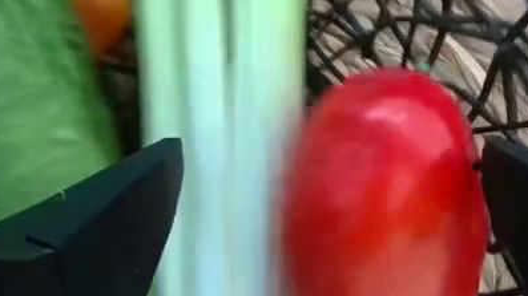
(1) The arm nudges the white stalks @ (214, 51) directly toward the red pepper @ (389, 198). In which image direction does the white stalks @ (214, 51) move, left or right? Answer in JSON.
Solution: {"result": "right"}
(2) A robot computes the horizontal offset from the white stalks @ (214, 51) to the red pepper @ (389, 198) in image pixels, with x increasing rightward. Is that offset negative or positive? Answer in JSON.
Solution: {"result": "positive"}
